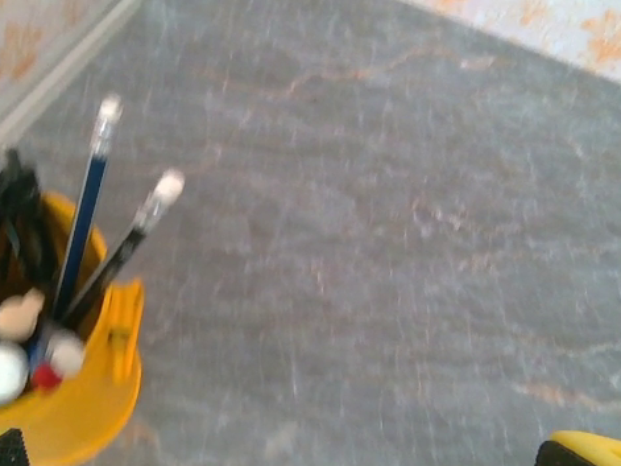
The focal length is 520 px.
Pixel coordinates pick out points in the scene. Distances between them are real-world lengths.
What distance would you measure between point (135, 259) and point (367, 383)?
0.16 metres

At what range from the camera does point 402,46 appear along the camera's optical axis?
0.46 metres

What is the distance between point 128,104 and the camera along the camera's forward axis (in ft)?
1.23

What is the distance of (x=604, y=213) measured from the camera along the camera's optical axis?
398 mm

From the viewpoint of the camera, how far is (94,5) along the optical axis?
18.85 inches

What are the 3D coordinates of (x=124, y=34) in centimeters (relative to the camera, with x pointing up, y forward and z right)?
(15.7, 41.0, -14.8)

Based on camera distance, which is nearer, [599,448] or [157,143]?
[599,448]

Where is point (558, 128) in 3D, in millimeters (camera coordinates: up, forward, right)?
(84, 437, 200)

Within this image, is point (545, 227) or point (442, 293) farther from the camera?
point (545, 227)

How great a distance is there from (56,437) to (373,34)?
39.4 cm

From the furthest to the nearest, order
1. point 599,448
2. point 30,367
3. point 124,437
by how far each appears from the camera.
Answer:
point 124,437 → point 30,367 → point 599,448

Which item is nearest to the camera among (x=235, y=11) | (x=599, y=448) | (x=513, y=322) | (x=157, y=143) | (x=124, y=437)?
(x=599, y=448)

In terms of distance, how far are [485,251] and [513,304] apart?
40mm

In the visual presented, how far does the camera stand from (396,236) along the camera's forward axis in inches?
13.94

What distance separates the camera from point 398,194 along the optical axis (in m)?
0.37

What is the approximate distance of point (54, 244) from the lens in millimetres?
199

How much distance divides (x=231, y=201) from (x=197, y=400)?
13.3cm

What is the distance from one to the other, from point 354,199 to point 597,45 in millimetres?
274

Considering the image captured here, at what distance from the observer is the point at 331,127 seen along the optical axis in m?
0.40

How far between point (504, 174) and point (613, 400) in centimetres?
17.0

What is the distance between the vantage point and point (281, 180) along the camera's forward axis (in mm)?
362

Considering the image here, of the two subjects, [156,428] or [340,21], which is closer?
[156,428]

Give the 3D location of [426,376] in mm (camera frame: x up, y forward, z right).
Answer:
(-85, 306, 68)
